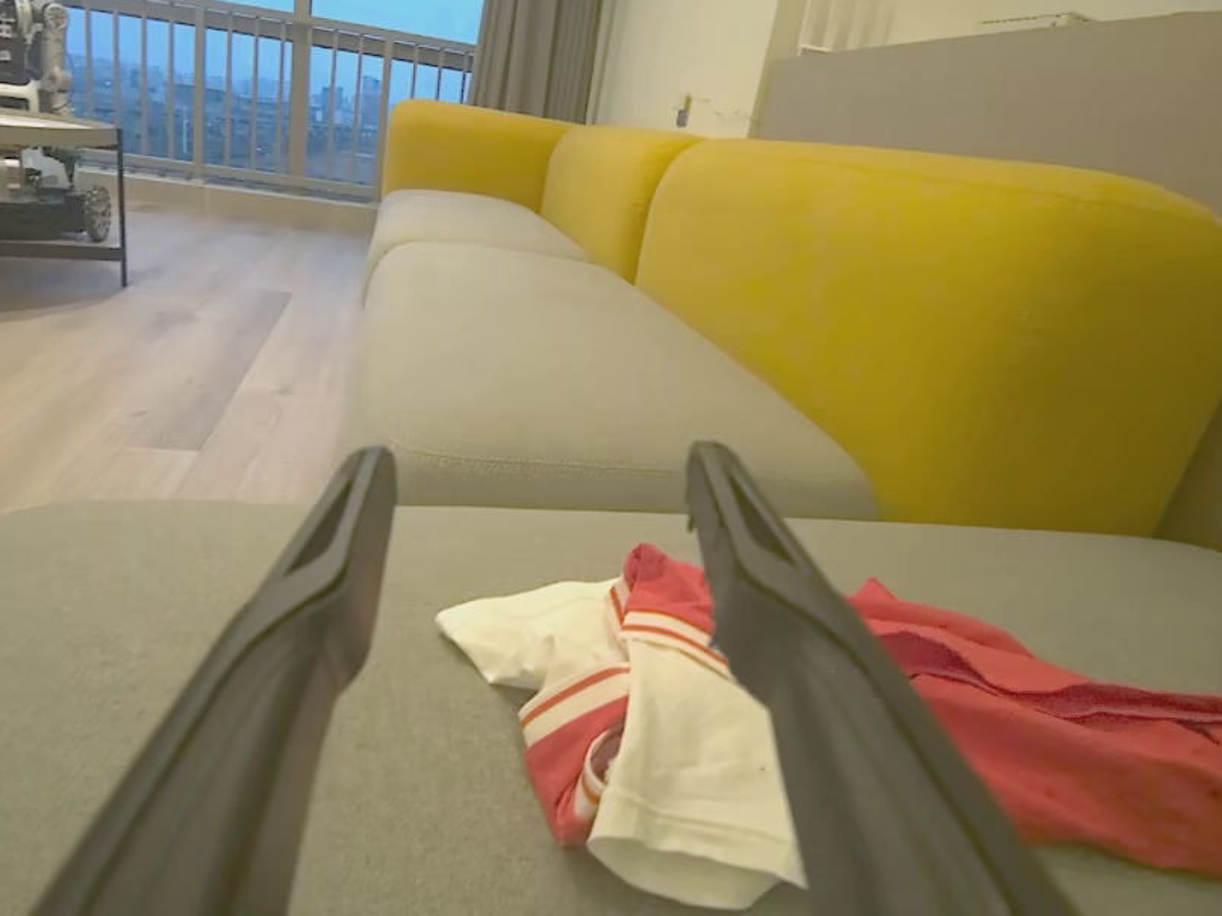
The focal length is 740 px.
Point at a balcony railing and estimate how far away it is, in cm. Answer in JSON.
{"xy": [235, 111], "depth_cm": 374.1}
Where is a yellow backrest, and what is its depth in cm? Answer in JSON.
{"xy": [989, 308], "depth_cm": 73.9}
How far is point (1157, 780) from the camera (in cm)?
29.5
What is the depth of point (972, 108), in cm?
120.5
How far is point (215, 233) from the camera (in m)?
3.195
